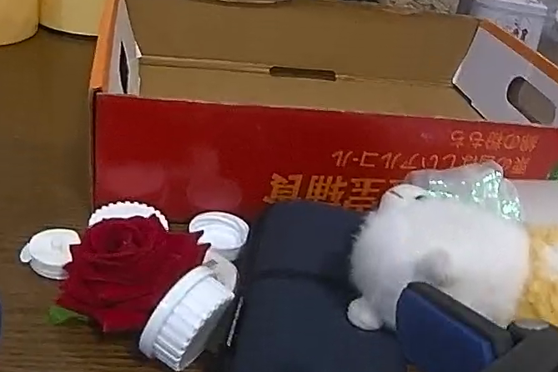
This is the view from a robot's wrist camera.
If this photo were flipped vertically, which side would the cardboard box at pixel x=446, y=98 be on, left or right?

right

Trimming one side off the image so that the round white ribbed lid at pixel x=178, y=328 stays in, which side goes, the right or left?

right

